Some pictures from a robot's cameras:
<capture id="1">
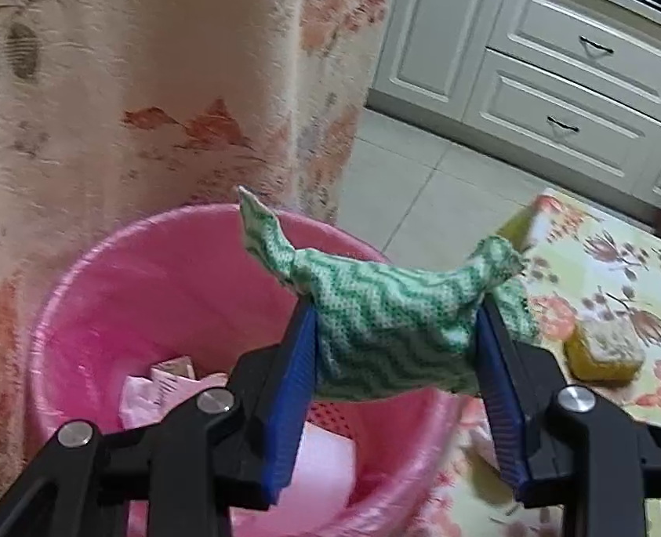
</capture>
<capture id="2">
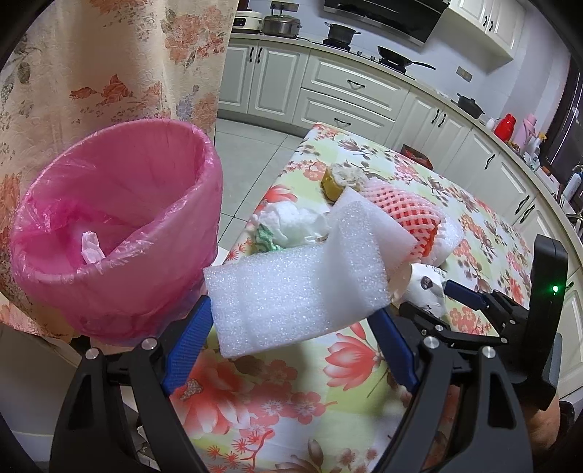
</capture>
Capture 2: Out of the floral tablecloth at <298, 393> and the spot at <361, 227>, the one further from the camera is the floral tablecloth at <298, 393>.
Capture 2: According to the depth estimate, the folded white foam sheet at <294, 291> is 11.5 cm from the camera.
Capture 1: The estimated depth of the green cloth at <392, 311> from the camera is 11.6 cm.
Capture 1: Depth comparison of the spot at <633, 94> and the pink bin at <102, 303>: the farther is the spot at <633, 94>.
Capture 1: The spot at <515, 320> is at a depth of 12.4 cm.
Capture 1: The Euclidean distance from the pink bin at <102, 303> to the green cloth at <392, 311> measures 25.3 cm.
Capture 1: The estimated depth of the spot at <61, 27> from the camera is 19.3 cm.
